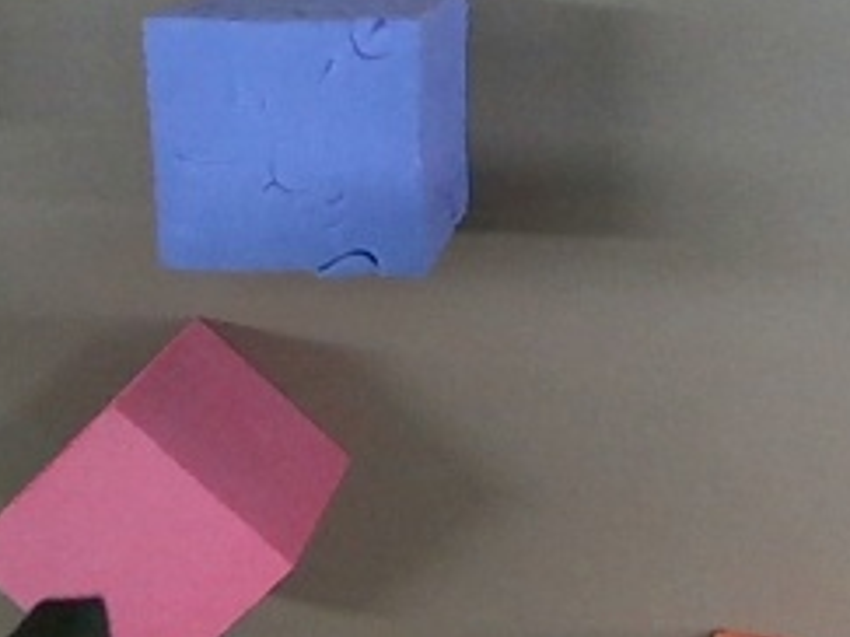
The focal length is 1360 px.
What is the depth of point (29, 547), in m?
0.327
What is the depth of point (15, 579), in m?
0.329
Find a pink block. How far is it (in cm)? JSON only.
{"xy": [180, 509], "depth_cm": 32.3}
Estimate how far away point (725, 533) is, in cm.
38.1
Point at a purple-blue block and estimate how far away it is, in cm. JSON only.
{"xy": [309, 106], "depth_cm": 29.9}
